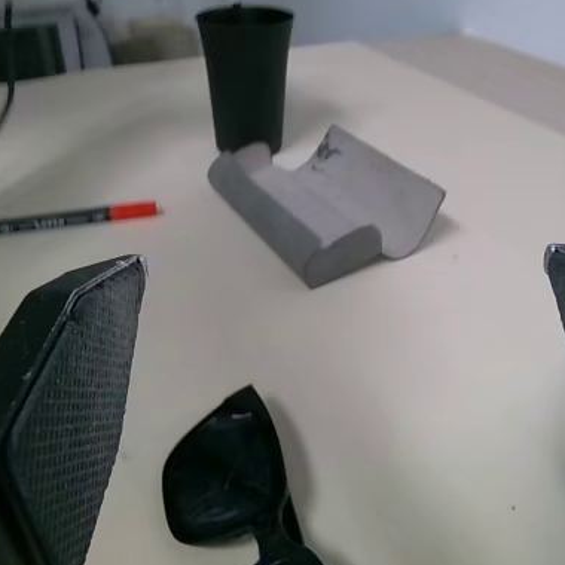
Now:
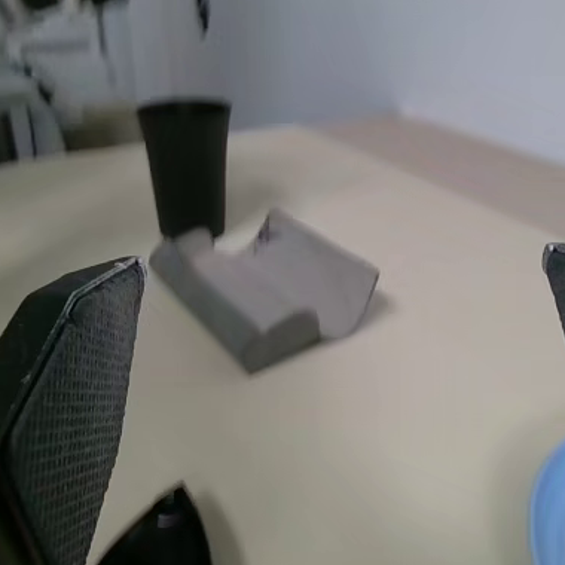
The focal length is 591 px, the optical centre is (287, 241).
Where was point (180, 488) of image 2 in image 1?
[250, 389]
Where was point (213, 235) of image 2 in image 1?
[272, 151]
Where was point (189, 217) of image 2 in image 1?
[248, 132]
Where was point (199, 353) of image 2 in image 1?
[261, 266]
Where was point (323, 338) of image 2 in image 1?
[385, 256]
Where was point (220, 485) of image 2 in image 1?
[286, 392]
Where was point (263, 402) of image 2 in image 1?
[326, 315]
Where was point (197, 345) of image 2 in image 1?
[258, 259]
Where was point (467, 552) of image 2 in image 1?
[531, 467]
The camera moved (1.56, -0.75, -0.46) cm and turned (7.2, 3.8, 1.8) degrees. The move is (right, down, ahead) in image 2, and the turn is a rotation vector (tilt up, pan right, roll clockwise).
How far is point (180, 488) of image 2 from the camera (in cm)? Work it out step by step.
Match in image 1: (250, 389)
Lens distortion: small
Without the rotation = (250, 389) rotated by (-7.2, -3.8, -1.8) degrees = (214, 474)
Shift in x = 214 - 180 = 34 px
Pixels from centre = 214 - 287 = -73 px
Depth = (focal length · move right - pixels from centre · move ahead) / shift = (591 · 1.56 - (-73) · (-0.46)) / 34 = (921.96 - 33.58) / 34 = 888.38 / 34 = 26.1 cm
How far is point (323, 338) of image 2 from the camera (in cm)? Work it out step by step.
Match in image 1: (385, 256)
Lens distortion: small
Without the rotation = (385, 256) rotated by (-7.2, -3.8, -1.8) degrees = (347, 328)
Shift in x = 347 - 323 = 24 px
Pixels from centre = 347 - 287 = 60 px
Depth = (focal length · move right - pixels from centre · move ahead) / shift = (591 · 1.56 - 60 · (-0.46)) / 24 = (921.96 - (-27.6)) / 24 = 949.56 / 24 = 39.6 cm
